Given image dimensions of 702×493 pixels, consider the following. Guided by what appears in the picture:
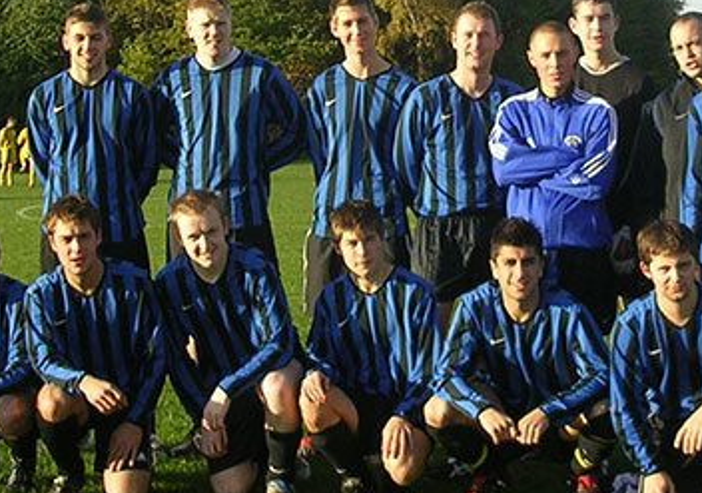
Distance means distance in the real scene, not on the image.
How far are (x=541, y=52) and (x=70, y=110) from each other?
198 centimetres

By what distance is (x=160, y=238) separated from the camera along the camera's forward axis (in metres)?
15.6

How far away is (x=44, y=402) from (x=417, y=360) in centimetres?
134

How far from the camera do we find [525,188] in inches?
193

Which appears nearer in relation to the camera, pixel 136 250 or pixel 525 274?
pixel 525 274

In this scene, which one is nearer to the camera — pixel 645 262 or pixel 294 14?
pixel 645 262

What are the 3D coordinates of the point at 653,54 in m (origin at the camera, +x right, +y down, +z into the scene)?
(12.52, -7.93, 52.06)

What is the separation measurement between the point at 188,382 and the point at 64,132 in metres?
1.22

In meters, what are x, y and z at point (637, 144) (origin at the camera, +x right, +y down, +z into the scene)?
(1.14, -0.40, 5.01)

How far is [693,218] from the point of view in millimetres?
4754

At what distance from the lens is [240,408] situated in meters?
4.82

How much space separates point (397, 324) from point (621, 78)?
1357 mm

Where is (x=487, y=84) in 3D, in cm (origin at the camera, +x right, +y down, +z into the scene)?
(55, -65, 514)

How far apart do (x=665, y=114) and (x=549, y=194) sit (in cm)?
55

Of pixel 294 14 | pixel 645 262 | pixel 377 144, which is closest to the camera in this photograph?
pixel 645 262

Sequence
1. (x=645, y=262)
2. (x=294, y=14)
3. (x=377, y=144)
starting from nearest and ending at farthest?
(x=645, y=262), (x=377, y=144), (x=294, y=14)

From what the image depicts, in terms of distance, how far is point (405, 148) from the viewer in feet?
17.0

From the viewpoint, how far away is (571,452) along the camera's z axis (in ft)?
15.4

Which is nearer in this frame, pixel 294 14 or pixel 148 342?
pixel 148 342

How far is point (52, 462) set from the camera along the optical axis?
5.48m

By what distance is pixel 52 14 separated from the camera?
144 feet

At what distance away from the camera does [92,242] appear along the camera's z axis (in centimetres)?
487

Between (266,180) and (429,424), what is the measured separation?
144 centimetres
